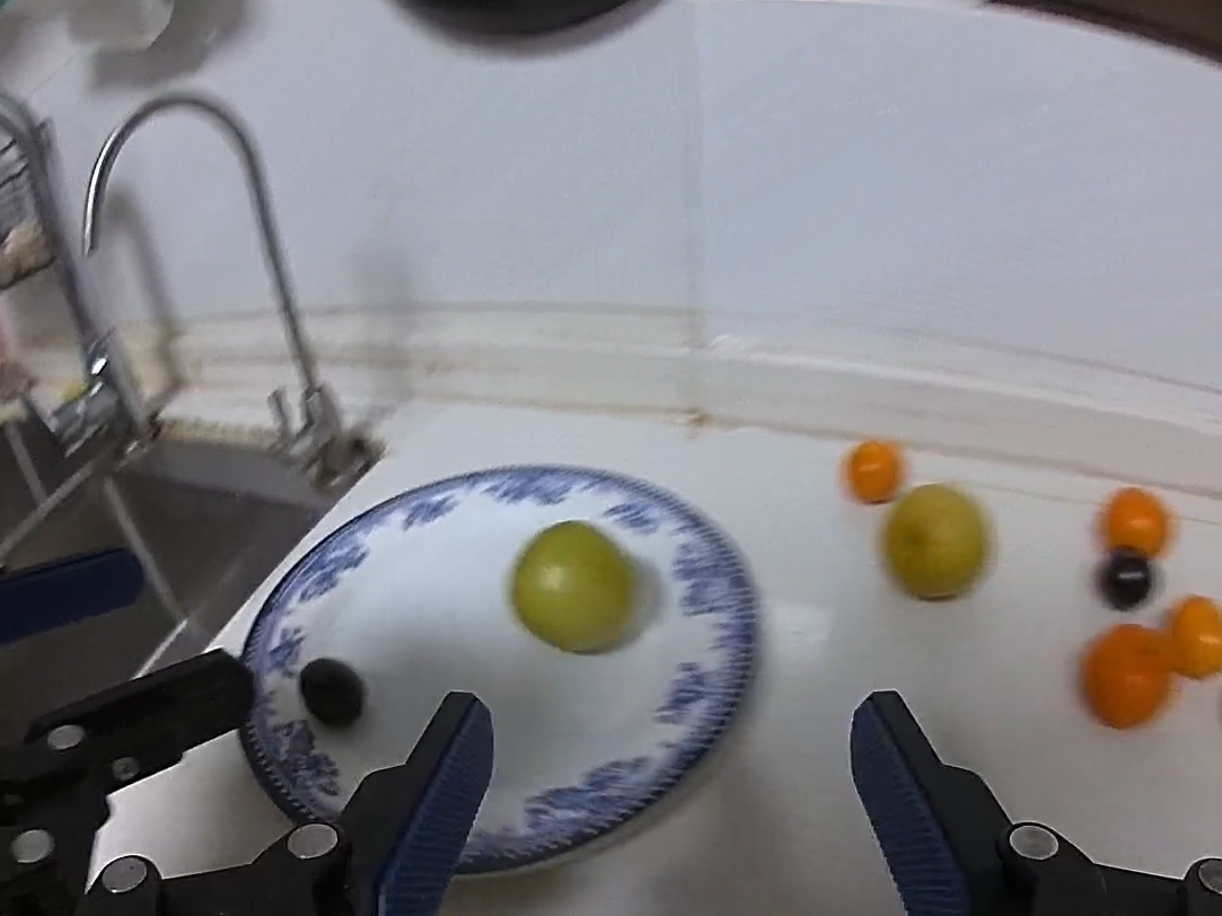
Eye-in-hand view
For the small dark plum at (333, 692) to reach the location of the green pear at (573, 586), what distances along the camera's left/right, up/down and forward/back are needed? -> Right 92 mm, up 41 mm and forward 17 mm
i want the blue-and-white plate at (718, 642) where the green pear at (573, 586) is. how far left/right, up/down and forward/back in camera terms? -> Left 53 mm, up 22 mm and back 10 mm
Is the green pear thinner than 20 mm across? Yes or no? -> No
